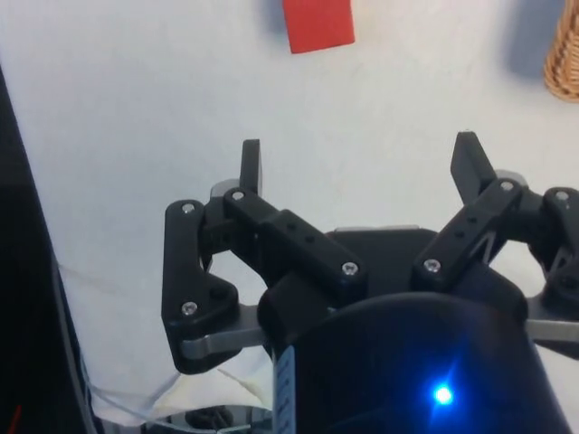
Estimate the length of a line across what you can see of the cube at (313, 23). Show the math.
Physical size ≈ 4.8 cm
Endpoints: (286, 27), (352, 18)
Size in the image = √((352 − 286)² + (27 − 18)²) = 67 px
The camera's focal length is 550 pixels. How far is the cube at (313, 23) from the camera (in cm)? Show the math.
Distance from the camera = focal length × physical size / size in the image = 550 × 4.8 / 67 = 39.4 cm
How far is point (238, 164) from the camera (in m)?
0.547
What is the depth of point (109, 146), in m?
0.535
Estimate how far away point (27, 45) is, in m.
0.472
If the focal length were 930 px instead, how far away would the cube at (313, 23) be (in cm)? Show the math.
Distance from the camera = focal length × physical size / size in the image = 930 × 4.8 / 67 = 66.6 cm
